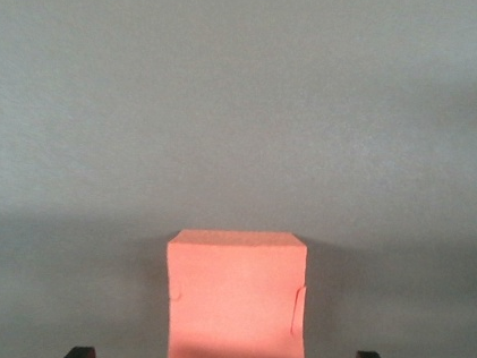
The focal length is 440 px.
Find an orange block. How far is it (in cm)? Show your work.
Pixel: (236, 309)
Edge pixels: (169, 309), (304, 309)
Size in the image = 304 - 169 = 135 px
True size ~ 5.6 cm
Distance = focal length * true size / size in the image = 440 * 5.6 / 135 = 18.3 cm
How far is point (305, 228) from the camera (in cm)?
24.0
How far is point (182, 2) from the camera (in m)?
0.23
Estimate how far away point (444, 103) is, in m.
0.24
